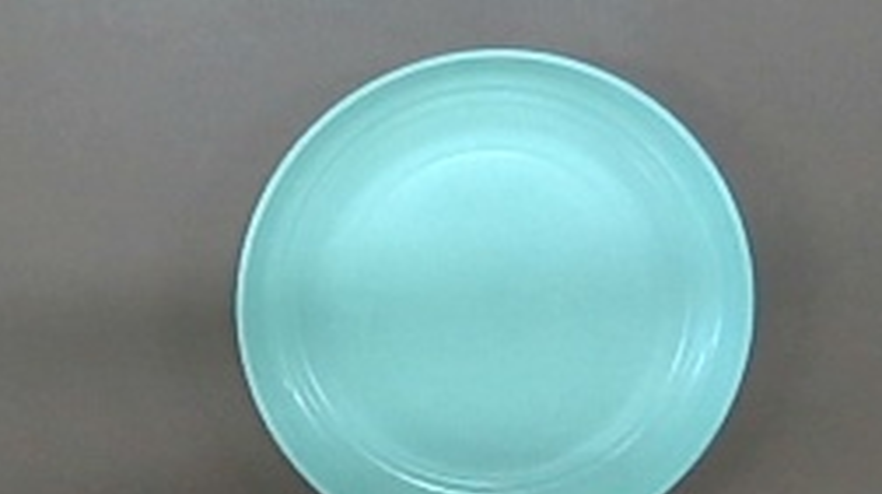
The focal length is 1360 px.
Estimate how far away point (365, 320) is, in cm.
54.0
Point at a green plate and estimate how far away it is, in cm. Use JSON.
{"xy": [491, 264], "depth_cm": 53.9}
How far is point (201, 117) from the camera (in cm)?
53.6
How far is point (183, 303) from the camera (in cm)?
54.6
